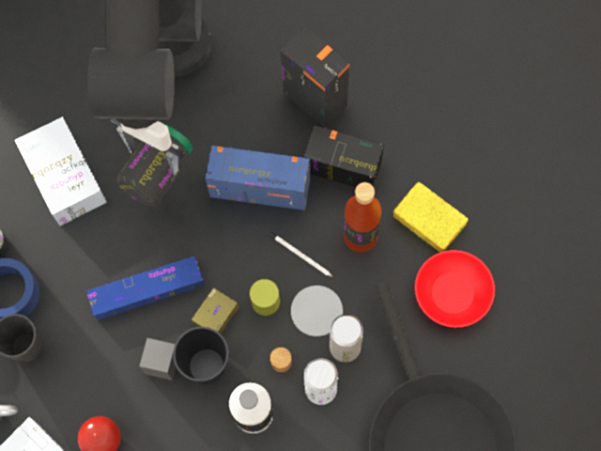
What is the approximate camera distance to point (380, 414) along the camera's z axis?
77.79 inches

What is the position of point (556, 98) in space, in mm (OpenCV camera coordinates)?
(466, -232, 2185)

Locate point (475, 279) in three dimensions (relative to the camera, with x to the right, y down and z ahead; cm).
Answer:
(30.3, 9.3, 207.2)

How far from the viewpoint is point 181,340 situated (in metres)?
1.962

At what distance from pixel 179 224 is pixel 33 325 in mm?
317

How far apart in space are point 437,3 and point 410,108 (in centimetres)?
22.1

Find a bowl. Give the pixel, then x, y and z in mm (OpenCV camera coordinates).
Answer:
(454, 288), at (267, 110, 2074)

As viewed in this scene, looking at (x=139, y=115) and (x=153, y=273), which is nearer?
(x=139, y=115)

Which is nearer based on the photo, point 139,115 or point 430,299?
point 139,115

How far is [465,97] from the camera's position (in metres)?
2.189

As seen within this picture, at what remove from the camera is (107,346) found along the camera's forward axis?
2058 mm

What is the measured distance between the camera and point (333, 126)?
7.139 feet

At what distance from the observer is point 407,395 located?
200.1cm

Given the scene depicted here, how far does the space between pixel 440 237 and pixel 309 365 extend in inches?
13.70

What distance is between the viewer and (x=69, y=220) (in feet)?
6.970

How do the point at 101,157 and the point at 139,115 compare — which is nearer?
the point at 139,115

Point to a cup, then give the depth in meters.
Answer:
(201, 355), 2.046 meters

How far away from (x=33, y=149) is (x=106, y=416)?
48.3 centimetres

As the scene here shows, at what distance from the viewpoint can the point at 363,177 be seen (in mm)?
2077
